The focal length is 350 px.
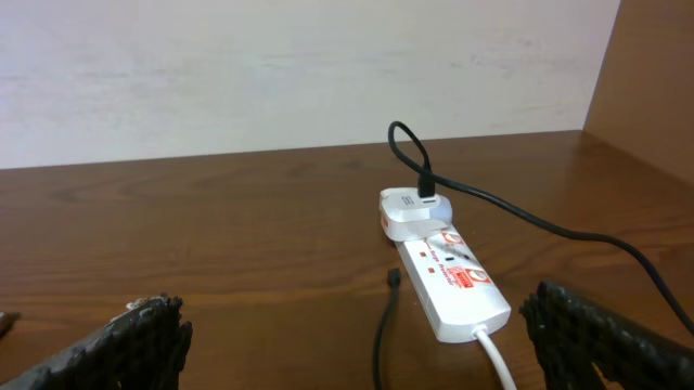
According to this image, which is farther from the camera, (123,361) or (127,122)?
(127,122)

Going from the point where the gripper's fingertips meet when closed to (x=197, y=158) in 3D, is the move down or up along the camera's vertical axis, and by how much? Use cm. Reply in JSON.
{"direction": "up", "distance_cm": 9.0}

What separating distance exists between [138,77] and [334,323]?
1.587 ft

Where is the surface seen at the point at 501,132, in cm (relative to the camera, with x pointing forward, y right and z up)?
(66.1, 29.7, 11.5)

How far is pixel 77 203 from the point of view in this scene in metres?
0.443

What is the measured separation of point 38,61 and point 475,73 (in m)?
0.673

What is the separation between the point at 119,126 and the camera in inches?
22.23

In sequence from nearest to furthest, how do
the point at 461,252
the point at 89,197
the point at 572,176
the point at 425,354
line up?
the point at 425,354, the point at 461,252, the point at 89,197, the point at 572,176

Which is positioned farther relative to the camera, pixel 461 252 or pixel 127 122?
pixel 127 122

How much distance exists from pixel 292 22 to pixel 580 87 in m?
0.522

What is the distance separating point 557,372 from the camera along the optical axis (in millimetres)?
82

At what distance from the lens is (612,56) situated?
0.595 meters

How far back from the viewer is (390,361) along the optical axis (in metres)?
0.258

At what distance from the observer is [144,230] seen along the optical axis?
39.4 centimetres

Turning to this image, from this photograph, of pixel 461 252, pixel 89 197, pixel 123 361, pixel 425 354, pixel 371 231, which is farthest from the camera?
pixel 89 197

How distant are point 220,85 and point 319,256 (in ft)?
1.146

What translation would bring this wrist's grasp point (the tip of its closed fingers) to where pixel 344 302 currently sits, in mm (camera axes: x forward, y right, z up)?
(210, 1, -60)

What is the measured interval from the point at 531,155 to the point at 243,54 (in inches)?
18.92

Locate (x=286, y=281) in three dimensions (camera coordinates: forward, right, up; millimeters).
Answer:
(328, -53, -82)

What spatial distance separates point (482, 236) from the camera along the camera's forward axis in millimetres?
382

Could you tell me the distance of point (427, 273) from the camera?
298 mm

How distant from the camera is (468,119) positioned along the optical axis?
0.638m

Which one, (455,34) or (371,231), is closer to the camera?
(371,231)

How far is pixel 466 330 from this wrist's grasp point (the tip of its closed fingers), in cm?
19.7

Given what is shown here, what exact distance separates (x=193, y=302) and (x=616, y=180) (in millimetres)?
559

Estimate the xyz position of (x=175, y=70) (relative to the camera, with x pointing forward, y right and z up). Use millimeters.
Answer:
(534, -258, 187)

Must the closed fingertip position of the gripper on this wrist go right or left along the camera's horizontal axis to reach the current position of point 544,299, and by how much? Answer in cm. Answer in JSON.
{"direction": "right", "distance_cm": 4.9}
